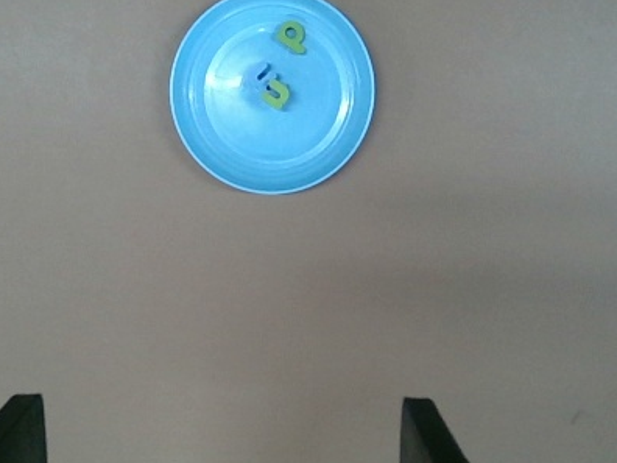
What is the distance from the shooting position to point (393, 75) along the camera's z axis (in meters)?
0.61

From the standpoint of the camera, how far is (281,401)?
26.52 inches

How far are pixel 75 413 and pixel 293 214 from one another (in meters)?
0.33

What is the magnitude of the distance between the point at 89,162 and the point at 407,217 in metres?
0.34

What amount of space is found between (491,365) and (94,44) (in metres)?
0.54

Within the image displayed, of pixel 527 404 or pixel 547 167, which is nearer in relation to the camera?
pixel 547 167

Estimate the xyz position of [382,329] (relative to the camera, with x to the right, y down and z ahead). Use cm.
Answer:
(7.8, 10.5, 66.4)

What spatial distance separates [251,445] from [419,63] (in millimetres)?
450

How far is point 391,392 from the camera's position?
2.227 ft

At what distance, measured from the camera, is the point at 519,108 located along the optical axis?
2.059 feet

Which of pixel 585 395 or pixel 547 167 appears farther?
pixel 585 395

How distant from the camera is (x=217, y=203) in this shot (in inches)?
24.68

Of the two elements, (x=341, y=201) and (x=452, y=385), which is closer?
(x=341, y=201)

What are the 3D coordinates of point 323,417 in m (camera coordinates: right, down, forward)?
(0.015, 0.204, 0.680)

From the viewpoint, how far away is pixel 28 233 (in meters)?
0.62

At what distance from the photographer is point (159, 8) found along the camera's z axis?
58.5 centimetres

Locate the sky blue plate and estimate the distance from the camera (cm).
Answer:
(225, 136), 60.7 cm

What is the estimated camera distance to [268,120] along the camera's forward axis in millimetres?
608
